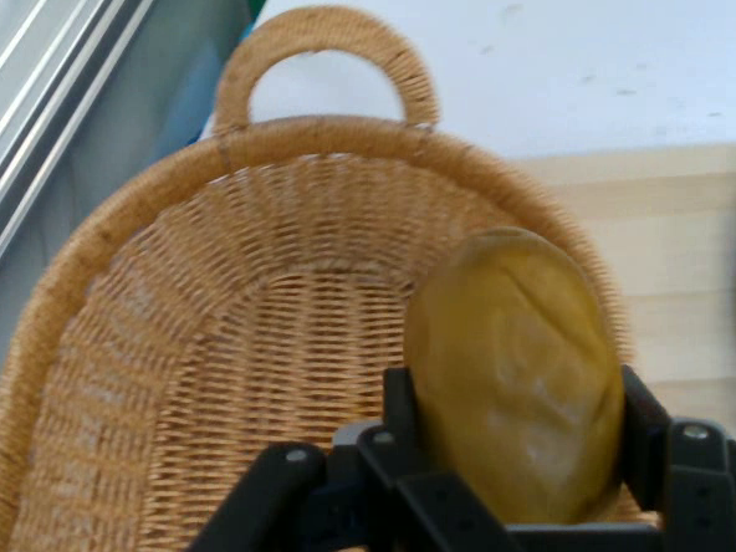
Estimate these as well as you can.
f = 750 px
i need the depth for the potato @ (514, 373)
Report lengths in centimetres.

I'd say 15.4 cm.

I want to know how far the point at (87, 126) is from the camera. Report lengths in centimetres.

The point at (87, 126) sits about 63.8 cm away.

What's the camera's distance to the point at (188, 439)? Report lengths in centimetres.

It's 36.8 cm away.

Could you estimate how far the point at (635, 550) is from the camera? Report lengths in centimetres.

About 10.7 cm from the camera.

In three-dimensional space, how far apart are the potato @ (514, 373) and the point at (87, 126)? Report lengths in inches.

About 22.5 in.

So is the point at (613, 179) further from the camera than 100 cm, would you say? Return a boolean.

False

